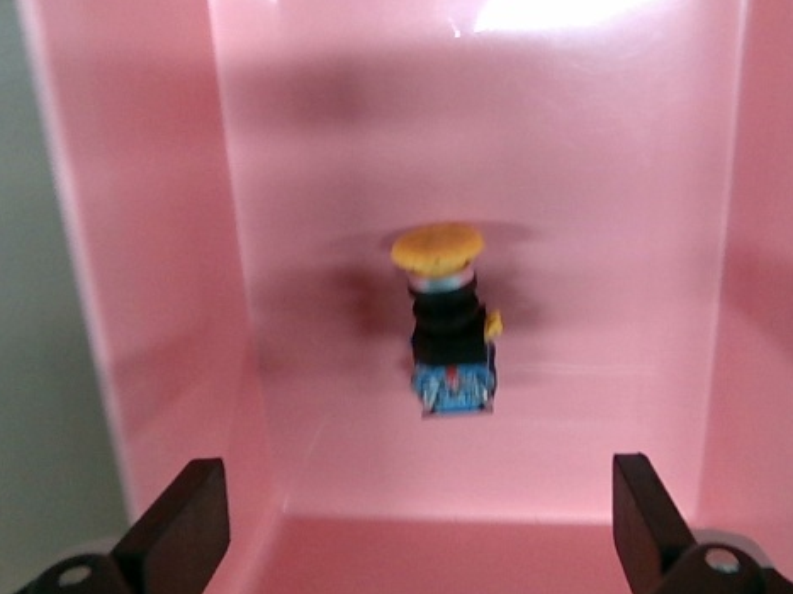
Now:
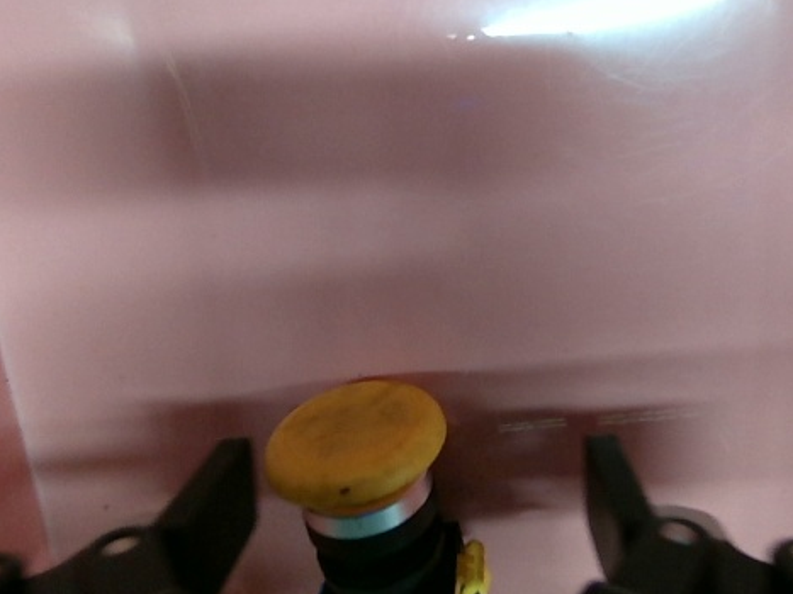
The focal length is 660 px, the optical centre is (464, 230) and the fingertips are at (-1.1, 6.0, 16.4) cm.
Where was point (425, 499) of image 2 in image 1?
[471, 279]
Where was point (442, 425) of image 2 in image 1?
[481, 244]
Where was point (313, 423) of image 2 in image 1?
[415, 237]
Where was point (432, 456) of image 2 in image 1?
[478, 250]
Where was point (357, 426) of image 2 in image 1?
[440, 236]
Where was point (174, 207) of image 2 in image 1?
[340, 133]
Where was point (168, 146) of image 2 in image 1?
[340, 100]
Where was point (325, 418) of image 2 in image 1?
[422, 234]
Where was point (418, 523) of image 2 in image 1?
[467, 291]
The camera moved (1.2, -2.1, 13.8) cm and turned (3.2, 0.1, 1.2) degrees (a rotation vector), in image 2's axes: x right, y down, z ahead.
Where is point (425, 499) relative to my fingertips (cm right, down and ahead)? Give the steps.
Same point in image 1: (471, 279)
Lens distortion: small
Corrected for the turn = (471, 279) rotated by (-3.2, -0.1, -1.2) degrees = (471, 316)
Shift in y = 316 - 499 = -183 px
Pixels from centre = 316 - 230 = 86 px
Depth = (focal length × move down - pixels from centre × move ahead) / shift = (660 × (-2.1) - 86 × 13.8) / (-183) = (-1386 - 1186.8) / (-183) = -2572.8 / (-183) = 14.1 cm
Right of the camera = (x - centre x) × depth / focal length = (425 - 464) × 14.1 / 660 = -0.8 cm
Down from the camera = (y - centre y) × depth / focal length = (499 - 230) × 14.1 / 660 = 5.7 cm
Offset = (right, down, depth) - fingertips = (-0.8, 5.7, 14.1) - (-1.1, 6.0, 16.4) = (0.3, -0.3, -2.3) cm
Is that point where the fingertips would close? yes
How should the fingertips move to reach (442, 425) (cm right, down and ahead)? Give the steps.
Same point in image 1: (481, 244)
Lens distortion: small
Corrected for the turn = (481, 244) rotated by (-3.2, -0.1, -1.2) degrees = (481, 281)
Shift in y = 281 - 425 = -144 px
Pixels from centre = 281 - 230 = 51 px
Depth = (focal length × move down - pixels from centre × move ahead) / shift = (660 × (-2.1) - 51 × 13.8) / (-144) = (-1386 - 703.8) / (-144) = -2089.8 / (-144) = 14.5 cm
Right of the camera = (x - centre x) × depth / focal length = (442 - 464) × 14.5 / 660 = -0.5 cm
Down from the camera = (y - centre y) × depth / focal length = (425 - 230) × 14.5 / 660 = 4.3 cm
Offset = (right, down, depth) - fingertips = (-0.5, 4.3, 14.5) - (-1.1, 6.0, 16.4) = (0.6, -1.7, -1.9) cm
Is that point where the fingertips would close? no
